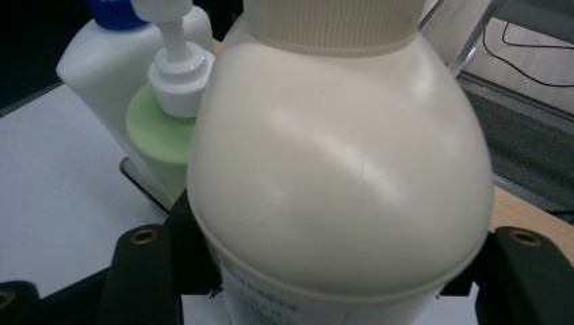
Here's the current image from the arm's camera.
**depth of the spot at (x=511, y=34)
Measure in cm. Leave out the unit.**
163.9

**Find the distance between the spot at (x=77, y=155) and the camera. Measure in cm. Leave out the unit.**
37.1

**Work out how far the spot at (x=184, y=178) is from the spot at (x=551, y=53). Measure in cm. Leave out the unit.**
211.8

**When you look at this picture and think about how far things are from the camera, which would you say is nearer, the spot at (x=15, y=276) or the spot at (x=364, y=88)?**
spot at (x=364, y=88)

